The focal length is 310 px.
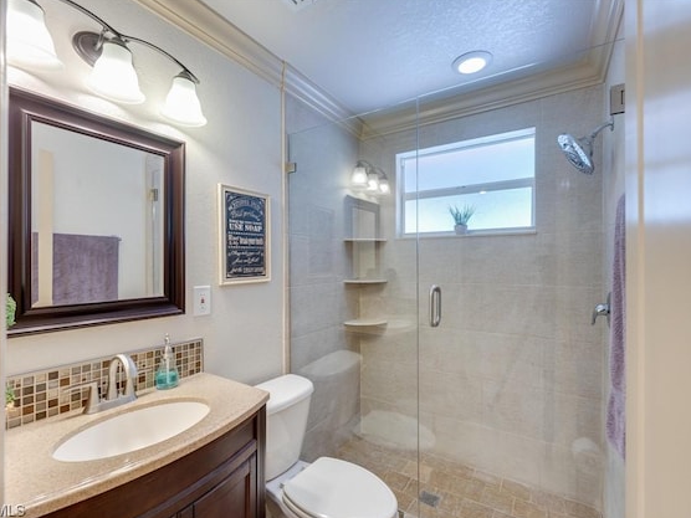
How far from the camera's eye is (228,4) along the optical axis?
1357mm

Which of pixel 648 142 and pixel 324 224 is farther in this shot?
pixel 324 224

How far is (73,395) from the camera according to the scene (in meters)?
1.01

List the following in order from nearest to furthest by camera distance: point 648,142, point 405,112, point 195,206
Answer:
point 648,142, point 195,206, point 405,112

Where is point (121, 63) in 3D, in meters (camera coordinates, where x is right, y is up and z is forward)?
(-0.78, 0.67, 1.06)

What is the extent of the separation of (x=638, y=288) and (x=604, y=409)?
5.47 ft

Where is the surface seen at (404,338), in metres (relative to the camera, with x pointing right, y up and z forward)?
(0.42, -0.57, 2.25)

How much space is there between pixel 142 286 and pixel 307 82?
1529mm

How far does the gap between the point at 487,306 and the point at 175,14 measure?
2.25m

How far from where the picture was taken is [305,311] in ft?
6.57

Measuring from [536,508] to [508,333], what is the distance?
96cm

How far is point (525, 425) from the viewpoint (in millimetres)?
1967

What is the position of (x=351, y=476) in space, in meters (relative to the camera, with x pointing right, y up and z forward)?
(0.02, -1.01, 1.45)

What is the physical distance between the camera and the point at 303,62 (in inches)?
70.1

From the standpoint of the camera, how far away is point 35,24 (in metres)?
0.88

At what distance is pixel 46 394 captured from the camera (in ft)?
3.13

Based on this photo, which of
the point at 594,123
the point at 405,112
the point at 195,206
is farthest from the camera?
the point at 405,112

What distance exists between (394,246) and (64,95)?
186cm

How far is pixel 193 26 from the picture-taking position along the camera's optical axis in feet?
4.53

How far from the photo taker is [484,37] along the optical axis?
5.24ft

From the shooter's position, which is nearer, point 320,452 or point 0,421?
point 0,421

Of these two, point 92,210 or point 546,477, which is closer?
point 92,210

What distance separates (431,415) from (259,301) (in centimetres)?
145
